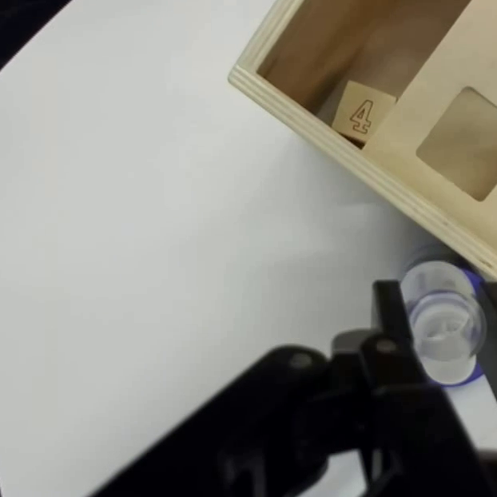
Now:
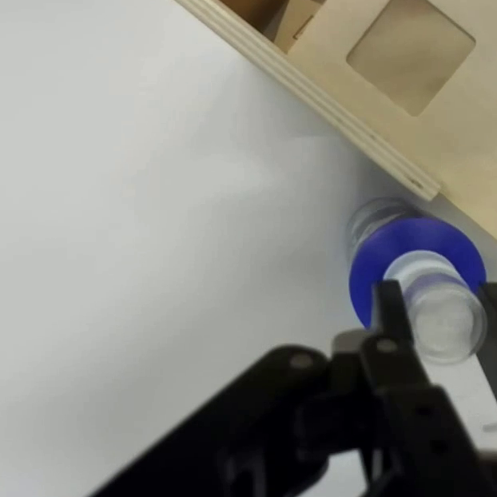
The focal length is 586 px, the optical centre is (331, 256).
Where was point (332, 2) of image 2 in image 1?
[402, 103]
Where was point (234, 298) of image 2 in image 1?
hidden
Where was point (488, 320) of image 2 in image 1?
on the gripper
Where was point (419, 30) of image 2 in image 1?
[462, 106]
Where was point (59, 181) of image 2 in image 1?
[126, 252]
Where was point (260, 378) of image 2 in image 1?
on the gripper
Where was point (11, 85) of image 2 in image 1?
[82, 166]
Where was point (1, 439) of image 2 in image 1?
out of view
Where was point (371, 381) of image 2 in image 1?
on the gripper
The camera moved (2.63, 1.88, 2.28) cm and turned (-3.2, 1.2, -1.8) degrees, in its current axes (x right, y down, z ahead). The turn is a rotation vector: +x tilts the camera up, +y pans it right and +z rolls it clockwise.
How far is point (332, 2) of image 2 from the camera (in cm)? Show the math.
In image 1: (402, 103)
Lens distortion: small
With the camera's turn undone = (402, 103) rotated by (3.2, -1.2, 1.8) degrees = (396, 70)
Shift in y = 70 − 2 = 68 px
Pixels from centre = 70 − 256 = -186 px
Depth = (focal length × move down − pixels from centre × move ahead) / shift = (586 × 1.88 − (-186) × 2.28) / 68 = (1101.68 − (-424.08)) / 68 = 1525.76 / 68 = 22.4 cm
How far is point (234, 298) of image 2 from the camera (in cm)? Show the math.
In image 1: hidden, so can't triangulate
Estimated depth ≈ 37.8 cm
